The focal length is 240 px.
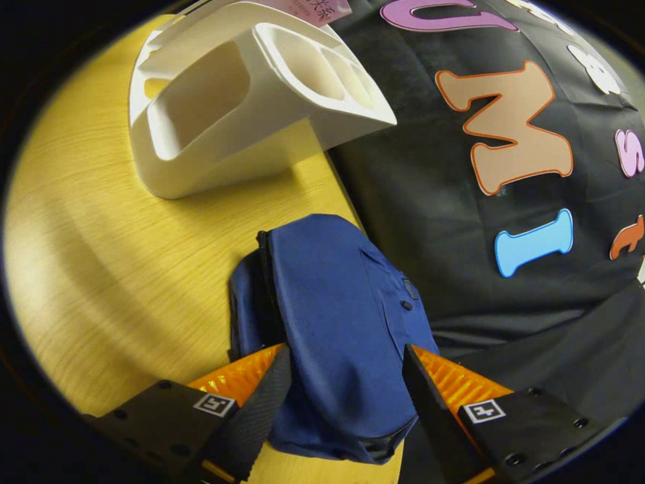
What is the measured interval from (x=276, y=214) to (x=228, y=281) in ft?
0.455

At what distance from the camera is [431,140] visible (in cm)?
47.5

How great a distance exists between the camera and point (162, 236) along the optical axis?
13.7 cm

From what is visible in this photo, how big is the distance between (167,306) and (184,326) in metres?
0.018

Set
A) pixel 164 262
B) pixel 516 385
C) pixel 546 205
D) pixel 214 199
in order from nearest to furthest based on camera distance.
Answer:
pixel 164 262 → pixel 214 199 → pixel 546 205 → pixel 516 385

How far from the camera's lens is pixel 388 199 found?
594 millimetres

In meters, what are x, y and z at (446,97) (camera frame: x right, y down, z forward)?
(0.258, -0.374, 0.385)

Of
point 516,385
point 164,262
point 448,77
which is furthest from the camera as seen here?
point 516,385

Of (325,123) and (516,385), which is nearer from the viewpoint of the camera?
(325,123)

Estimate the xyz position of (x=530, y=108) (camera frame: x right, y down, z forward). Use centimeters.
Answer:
(45.3, -36.6, 29.7)

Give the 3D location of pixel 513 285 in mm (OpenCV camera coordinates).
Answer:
(587, 152, 553)

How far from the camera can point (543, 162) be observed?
0.363 meters

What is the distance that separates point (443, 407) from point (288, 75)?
17.4 cm

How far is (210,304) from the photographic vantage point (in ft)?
0.513

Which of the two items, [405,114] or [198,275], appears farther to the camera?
[405,114]

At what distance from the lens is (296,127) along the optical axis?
0.415ft

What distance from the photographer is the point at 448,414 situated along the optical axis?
0.057 meters

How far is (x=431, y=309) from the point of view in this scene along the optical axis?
71.0 cm

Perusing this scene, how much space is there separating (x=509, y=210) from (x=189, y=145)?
667mm

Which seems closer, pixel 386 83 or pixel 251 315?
pixel 251 315

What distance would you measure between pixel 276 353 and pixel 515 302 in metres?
0.811

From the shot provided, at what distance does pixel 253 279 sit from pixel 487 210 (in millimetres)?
586

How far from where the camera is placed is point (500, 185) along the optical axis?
0.454 meters
